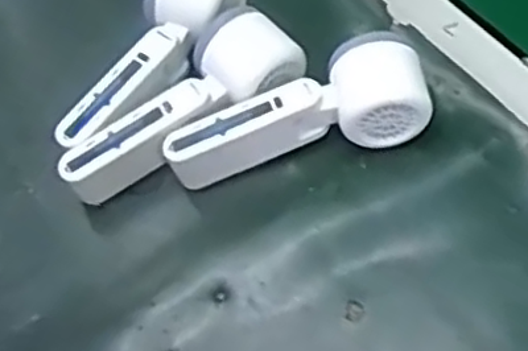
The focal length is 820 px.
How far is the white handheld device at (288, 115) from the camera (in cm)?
52.0
